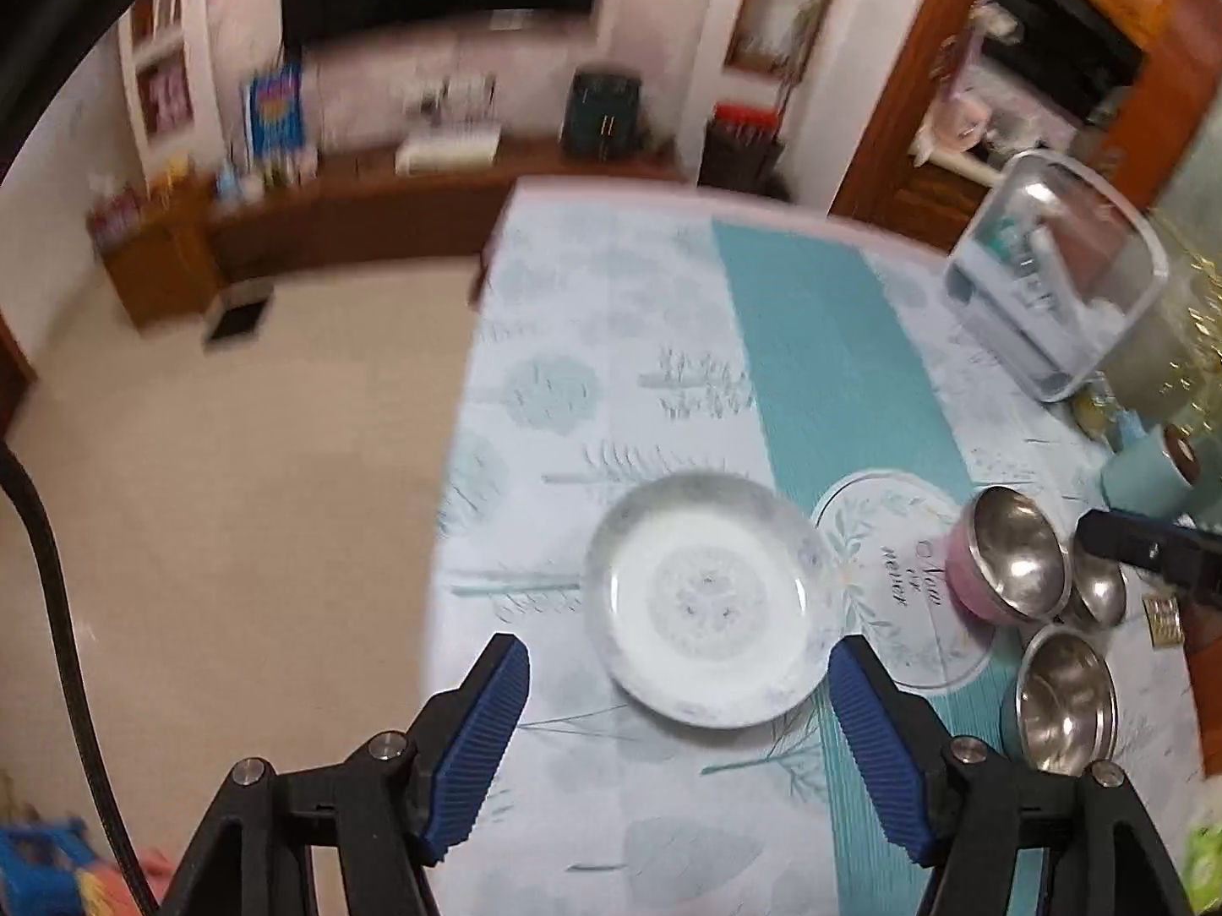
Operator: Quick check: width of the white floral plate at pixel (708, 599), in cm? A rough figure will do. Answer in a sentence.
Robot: Edge to edge, the white floral plate at pixel (708, 599) spans 17 centimetres.
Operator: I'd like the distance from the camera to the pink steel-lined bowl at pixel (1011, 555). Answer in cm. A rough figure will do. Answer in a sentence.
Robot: The z-distance from the camera to the pink steel-lined bowl at pixel (1011, 555) is 38 centimetres.
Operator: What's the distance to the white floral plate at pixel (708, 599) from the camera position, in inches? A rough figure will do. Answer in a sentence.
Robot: Relative to the camera, the white floral plate at pixel (708, 599) sits at a depth of 14 inches.
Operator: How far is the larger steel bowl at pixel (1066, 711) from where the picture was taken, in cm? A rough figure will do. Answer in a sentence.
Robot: From the viewpoint of this photo, the larger steel bowl at pixel (1066, 711) is 35 centimetres away.
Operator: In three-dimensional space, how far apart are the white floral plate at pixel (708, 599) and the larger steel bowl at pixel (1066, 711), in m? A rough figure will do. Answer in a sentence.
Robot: The direct distance between the white floral plate at pixel (708, 599) and the larger steel bowl at pixel (1066, 711) works out to 0.36 metres.
